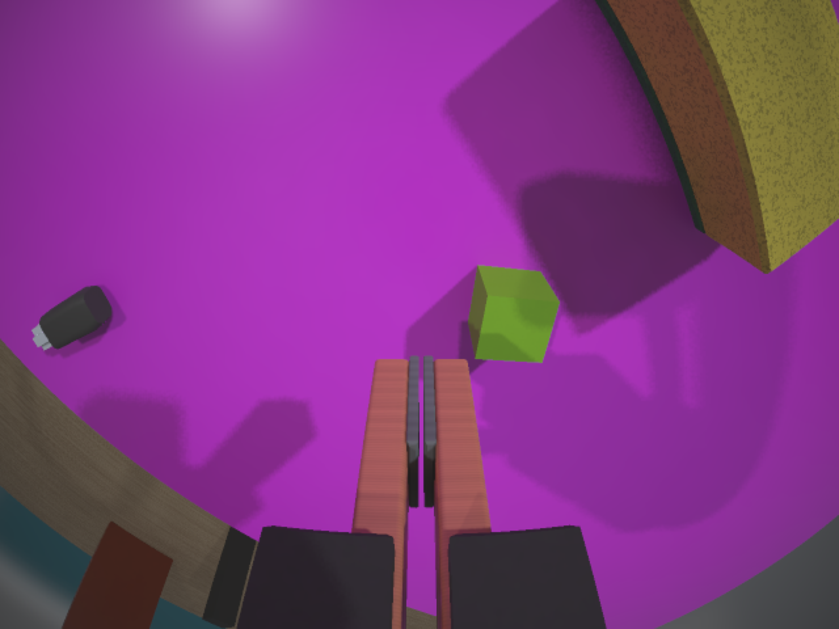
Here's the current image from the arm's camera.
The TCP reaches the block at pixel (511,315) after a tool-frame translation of 26 mm right, 5 mm up and 27 mm forward.
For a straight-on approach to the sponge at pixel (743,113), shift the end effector 75 mm right and 69 mm up.
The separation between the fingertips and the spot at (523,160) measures 73 mm.
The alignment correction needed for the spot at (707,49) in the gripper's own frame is 62 mm right and 82 mm up.
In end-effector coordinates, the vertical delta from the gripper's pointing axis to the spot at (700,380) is 43 mm down.
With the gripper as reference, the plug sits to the left.
